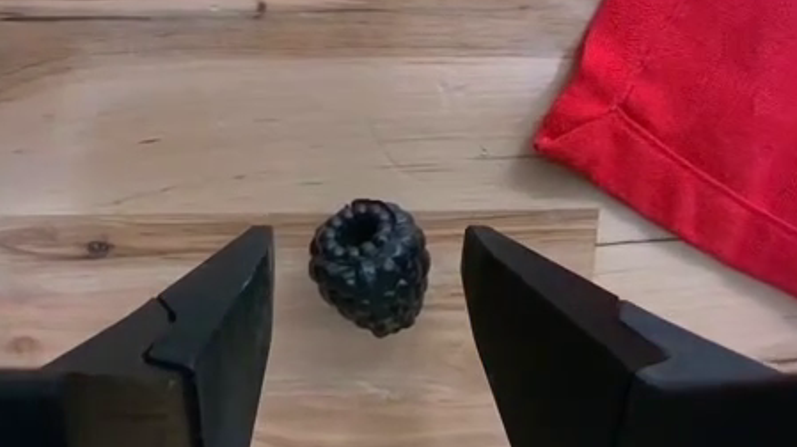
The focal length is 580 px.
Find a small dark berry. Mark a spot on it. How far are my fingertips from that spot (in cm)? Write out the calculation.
Where the fingertips would meet: at (380, 256), depth: about 11.0 cm
Small dark berry: at (368, 263), depth: about 10.5 cm
Forward = object depth - fingertip depth = 10.5 - 11.0 = -0.5 cm
Right of the fingertips: about -0.3 cm
Down from the fingertips: about 0.1 cm
Distance = sqrt(forward^2 + right^2 + down^2) = sqrt((-0.5)^2 + (-0.3)^2 + 0.1^2) = 0.6 cm
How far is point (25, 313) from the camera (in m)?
0.13
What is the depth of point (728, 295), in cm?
12.8
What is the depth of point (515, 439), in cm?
8.5
